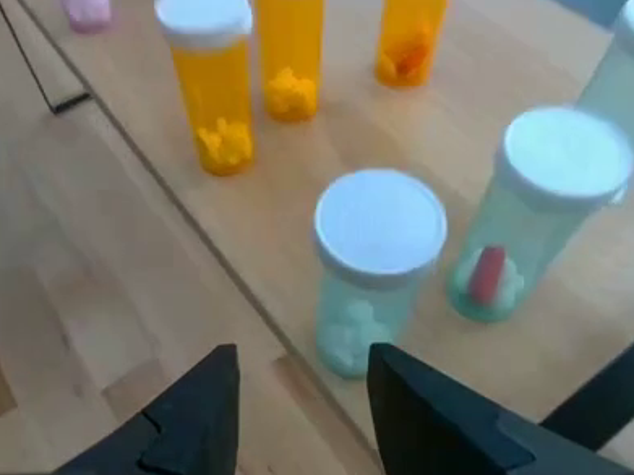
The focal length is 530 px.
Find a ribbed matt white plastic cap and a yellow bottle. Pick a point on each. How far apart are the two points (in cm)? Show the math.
Ribbed matt white plastic cap: pixel (203, 8), depth ≈ 14.4 cm
Yellow bottle: pixel (289, 104), depth ≈ 19.9 cm
Gap across the image ≈ 2.8 cm
Depth gap = 19.9 - 14.4 = 5.5 cm
Distance = √(gap across the image² + depth gap²) = √(2.8² + 5.5²) = 6.2 cm
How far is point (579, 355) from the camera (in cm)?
15.2
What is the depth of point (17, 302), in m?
0.341
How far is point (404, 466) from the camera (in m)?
0.086
